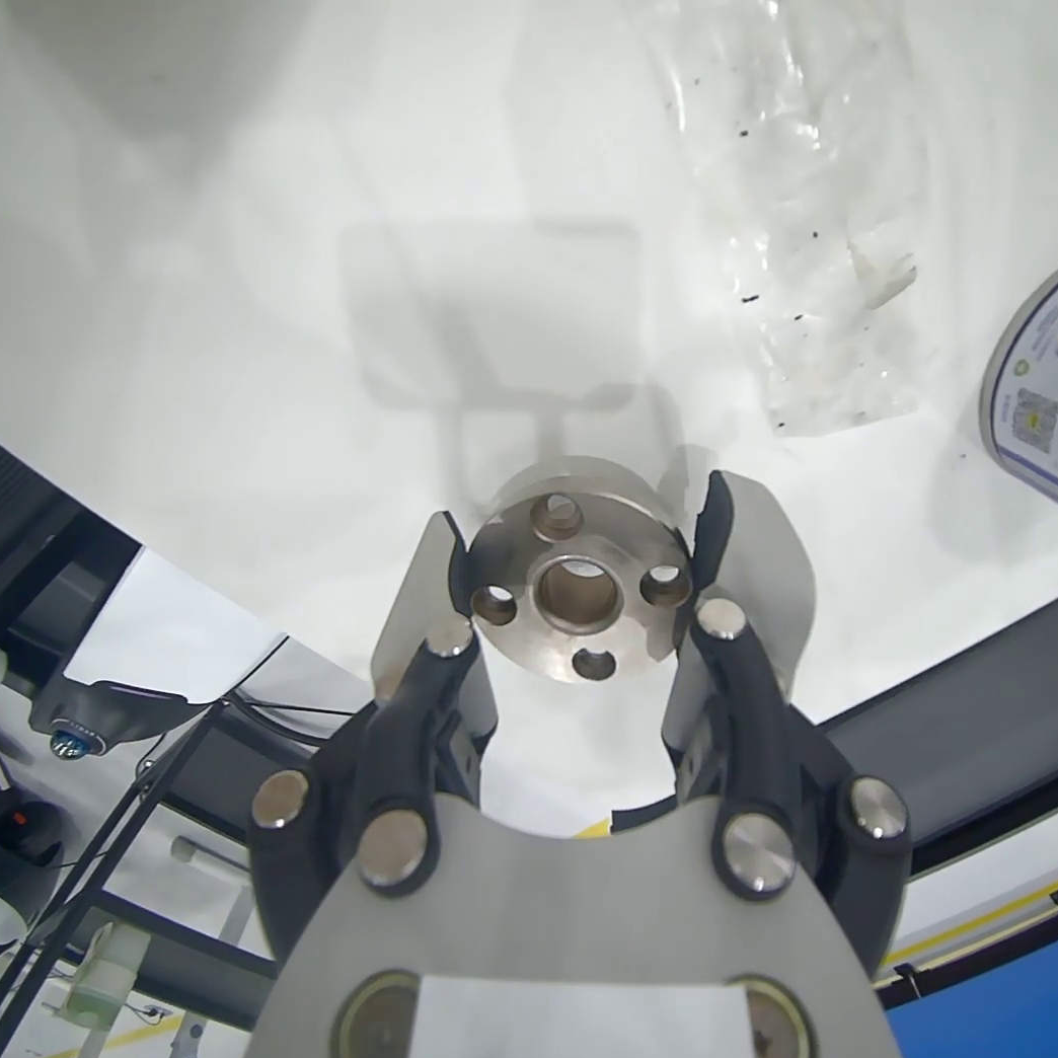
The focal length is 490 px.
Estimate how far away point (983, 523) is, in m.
0.137
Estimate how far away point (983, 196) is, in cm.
9.5
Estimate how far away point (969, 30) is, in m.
0.080
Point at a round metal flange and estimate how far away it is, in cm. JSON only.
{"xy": [550, 600], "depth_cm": 12.0}
